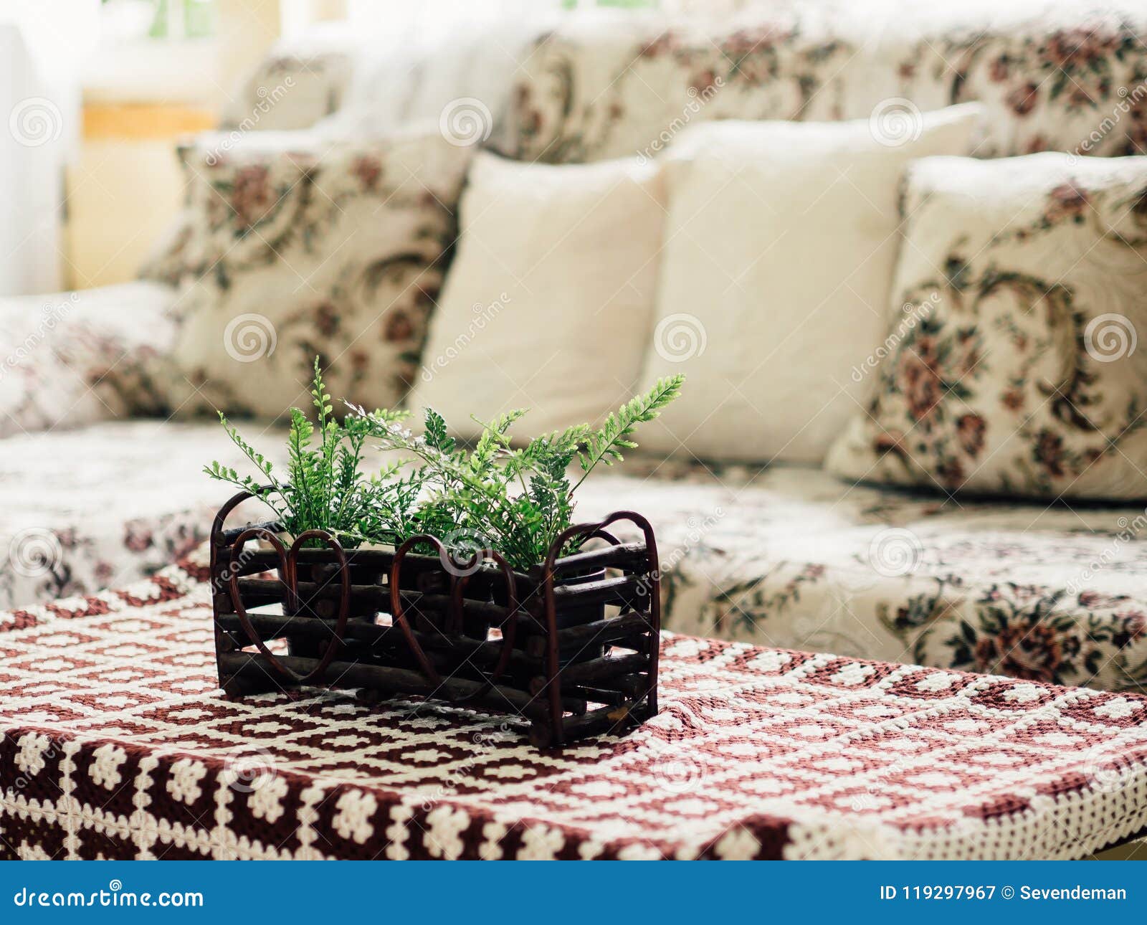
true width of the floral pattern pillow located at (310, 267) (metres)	0.47
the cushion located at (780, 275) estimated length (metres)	0.39
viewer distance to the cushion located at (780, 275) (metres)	2.30
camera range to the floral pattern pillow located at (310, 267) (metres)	2.62
